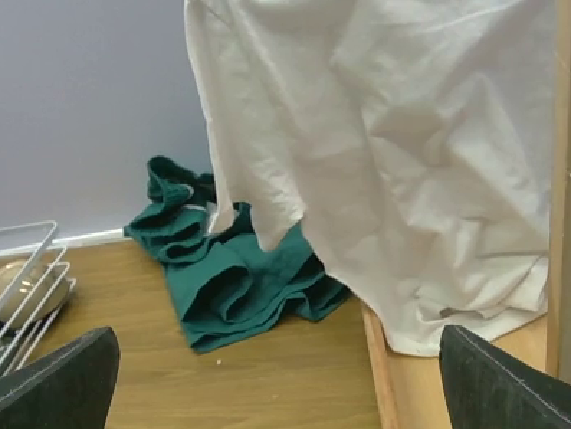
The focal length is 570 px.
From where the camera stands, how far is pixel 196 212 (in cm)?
82.2

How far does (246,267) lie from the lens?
2.263 feet

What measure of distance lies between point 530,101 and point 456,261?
16.5 centimetres

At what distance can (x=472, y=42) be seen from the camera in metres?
0.48

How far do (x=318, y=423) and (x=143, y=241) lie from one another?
42.5cm

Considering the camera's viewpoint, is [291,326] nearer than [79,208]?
Yes

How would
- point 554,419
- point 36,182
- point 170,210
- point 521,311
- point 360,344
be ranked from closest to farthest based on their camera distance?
point 554,419
point 521,311
point 360,344
point 170,210
point 36,182

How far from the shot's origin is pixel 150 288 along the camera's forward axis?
0.82 metres

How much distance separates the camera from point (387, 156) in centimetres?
52.2

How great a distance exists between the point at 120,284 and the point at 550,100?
62.4 cm

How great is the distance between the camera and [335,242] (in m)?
0.58

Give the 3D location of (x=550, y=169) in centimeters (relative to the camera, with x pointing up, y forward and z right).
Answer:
(4.6, 57.0, 26.9)

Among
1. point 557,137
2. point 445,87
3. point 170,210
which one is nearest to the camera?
point 557,137

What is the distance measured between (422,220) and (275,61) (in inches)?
8.08

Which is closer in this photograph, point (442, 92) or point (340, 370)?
point (442, 92)

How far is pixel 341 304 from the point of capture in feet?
2.25

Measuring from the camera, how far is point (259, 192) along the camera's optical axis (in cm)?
51.1

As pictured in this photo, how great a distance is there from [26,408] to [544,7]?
0.53 meters

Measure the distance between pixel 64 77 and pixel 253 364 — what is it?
51.9 centimetres

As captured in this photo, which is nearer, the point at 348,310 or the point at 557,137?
the point at 557,137

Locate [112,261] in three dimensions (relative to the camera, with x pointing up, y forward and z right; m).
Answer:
(-0.076, 0.908, -0.276)

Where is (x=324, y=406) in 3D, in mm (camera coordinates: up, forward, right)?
(-197, 564, 40)

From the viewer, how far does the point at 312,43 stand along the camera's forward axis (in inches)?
18.26
